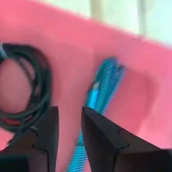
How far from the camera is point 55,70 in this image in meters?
0.17

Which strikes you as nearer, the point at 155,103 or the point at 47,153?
the point at 47,153

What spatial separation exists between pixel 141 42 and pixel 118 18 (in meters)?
0.03

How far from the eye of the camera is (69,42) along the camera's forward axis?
6.80 inches

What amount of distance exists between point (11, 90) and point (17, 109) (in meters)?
0.02

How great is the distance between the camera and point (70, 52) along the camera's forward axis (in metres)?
0.17

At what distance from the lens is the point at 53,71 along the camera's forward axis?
6.86 inches

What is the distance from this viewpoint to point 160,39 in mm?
170

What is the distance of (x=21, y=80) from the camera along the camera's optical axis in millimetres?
175

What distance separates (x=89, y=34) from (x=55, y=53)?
0.123 feet

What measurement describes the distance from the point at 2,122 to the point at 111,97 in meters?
0.11

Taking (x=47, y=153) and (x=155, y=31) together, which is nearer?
(x=47, y=153)

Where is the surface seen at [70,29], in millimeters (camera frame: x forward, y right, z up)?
(172, -16, 56)

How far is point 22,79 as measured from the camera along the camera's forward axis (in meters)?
0.17

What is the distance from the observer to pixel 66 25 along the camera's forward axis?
17.2 centimetres

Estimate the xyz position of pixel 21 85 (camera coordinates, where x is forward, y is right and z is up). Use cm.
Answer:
(17.5, -6.8, 0.1)

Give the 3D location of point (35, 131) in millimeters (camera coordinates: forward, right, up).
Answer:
(70, -21, -19)

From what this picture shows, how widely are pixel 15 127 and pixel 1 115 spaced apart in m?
0.02

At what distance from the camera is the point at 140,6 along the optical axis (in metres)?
0.17

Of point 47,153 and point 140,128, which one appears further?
point 140,128

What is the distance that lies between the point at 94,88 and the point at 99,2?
0.08 metres
